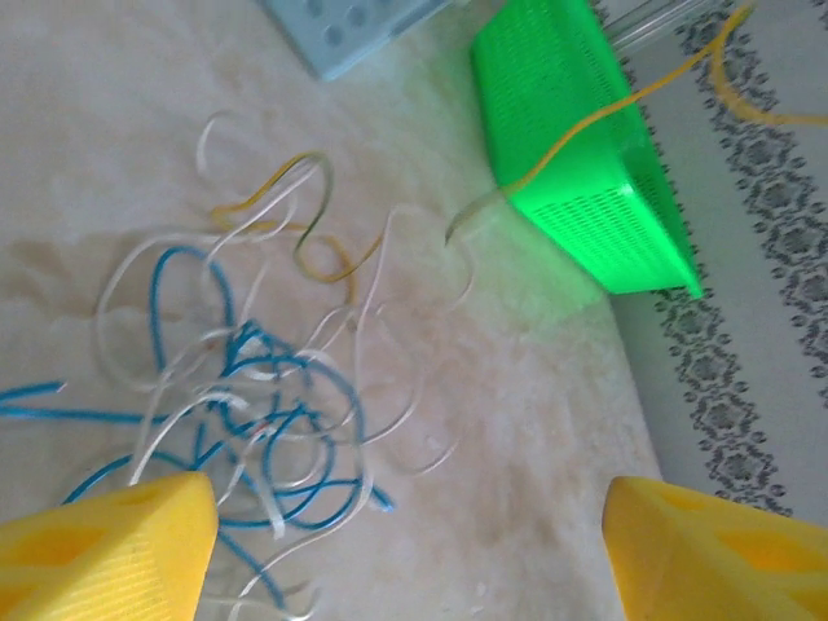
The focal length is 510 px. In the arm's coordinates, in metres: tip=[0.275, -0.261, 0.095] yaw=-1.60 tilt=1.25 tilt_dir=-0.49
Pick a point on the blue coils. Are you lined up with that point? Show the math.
Blue coils: at (259, 427)
Where the gripper would land if lowered straight down: (165, 537)
Gap right in the image ≈ 0.016 m
Gap up in the image ≈ 0.033 m
Image right, in the arm's axes = (cos(yaw), sin(yaw)) = (cos(-1.60), sin(-1.60)) = (-0.029, -1.000)
Image up, in the arm's axes = (-sin(yaw), cos(yaw)) = (1.000, -0.029)
Move = gap right · image right + gap up · image up = 0.016 · (-0.029, -1.000) + 0.033 · (1.000, -0.029) = (0.033, -0.017) m
Target = tip + move = (0.275, -0.261) + (0.033, -0.017) = (0.308, -0.278) m
Length of the move = √(0.033² + (-0.017)²) = 0.037 m
Lined up (within 0.02 m)? 0.037 ≥ 0.02, so no
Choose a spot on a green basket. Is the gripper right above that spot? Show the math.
Green basket: at (607, 206)
Where the gripper would land if lowered straight down: (165, 537)
Gap right in the image ≈ 0.253 m
Gap up in the image ≈ 0.269 m
Image right, in the arm's axes = (cos(yaw), sin(yaw)) = (cos(-1.60), sin(-1.60)) = (-0.029, -1.000)
Image up, in the arm's axes = (-sin(yaw), cos(yaw)) = (1.000, -0.029)
Move = gap right · image right + gap up · image up = 0.253 · (-0.029, -1.000) + 0.269 · (1.000, -0.029) = (0.262, -0.261) m
Target = tip + move = (0.275, -0.261) + (0.262, -0.261) = (0.537, -0.522) m
Length of the move = √(0.262² + (-0.261)²) = 0.370 m
Lined up (within 0.02 m)? 0.370 ≥ 0.02, so no
